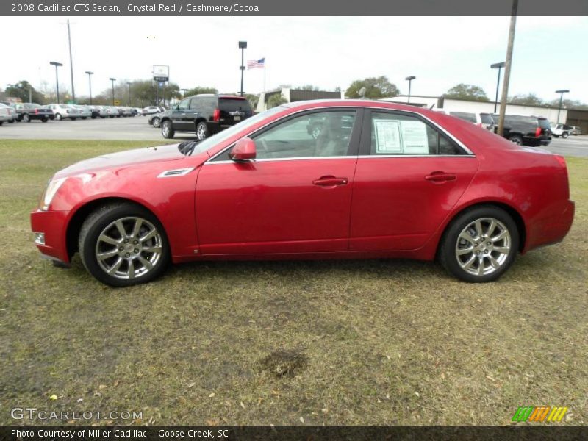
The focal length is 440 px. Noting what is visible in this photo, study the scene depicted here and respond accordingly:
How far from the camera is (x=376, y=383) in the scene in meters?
2.49

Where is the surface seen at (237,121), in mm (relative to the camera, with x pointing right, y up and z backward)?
(-2222, 3857, -17281)

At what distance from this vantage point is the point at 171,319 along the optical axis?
3113 millimetres

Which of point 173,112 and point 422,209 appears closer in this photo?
point 422,209

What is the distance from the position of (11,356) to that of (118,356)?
0.62m

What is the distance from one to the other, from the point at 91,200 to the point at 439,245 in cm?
290

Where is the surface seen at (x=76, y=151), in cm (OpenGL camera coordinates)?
(-616, 195, -1256)

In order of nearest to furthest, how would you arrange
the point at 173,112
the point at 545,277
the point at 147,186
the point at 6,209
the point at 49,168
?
the point at 147,186, the point at 545,277, the point at 6,209, the point at 49,168, the point at 173,112

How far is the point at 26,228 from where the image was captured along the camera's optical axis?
197 inches

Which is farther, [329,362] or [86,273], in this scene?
[86,273]

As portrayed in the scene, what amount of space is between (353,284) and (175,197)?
1639mm

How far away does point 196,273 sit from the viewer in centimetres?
389

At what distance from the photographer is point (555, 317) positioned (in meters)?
3.31

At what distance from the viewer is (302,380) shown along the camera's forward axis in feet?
8.19

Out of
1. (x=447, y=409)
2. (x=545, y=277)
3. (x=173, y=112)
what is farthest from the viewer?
(x=173, y=112)

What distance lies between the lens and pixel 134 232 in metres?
3.49

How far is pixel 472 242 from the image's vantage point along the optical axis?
3828mm

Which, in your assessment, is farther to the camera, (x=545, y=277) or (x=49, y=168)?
(x=49, y=168)

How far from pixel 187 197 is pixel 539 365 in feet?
8.74

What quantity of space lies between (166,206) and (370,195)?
63.8 inches

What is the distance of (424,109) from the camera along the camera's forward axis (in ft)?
13.0

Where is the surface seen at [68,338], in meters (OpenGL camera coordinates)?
(-1.44, -0.75, -2.83)

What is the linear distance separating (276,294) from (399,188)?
4.33 ft
